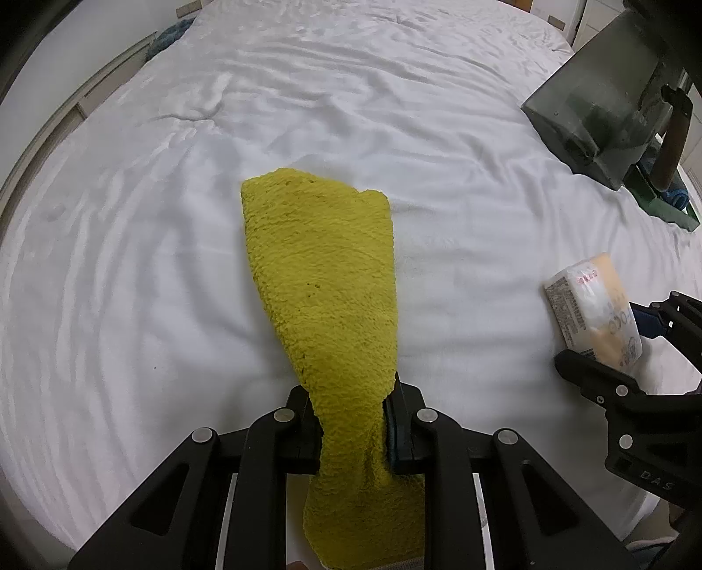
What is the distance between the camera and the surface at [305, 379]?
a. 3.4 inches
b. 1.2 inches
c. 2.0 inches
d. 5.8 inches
a
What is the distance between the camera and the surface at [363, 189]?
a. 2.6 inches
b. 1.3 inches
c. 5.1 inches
c
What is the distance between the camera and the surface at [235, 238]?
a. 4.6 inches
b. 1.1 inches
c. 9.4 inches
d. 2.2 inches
a
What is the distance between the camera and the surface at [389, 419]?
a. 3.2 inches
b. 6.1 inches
a
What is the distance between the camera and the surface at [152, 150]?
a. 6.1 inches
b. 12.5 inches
a
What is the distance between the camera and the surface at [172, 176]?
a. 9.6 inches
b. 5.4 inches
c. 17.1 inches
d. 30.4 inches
b
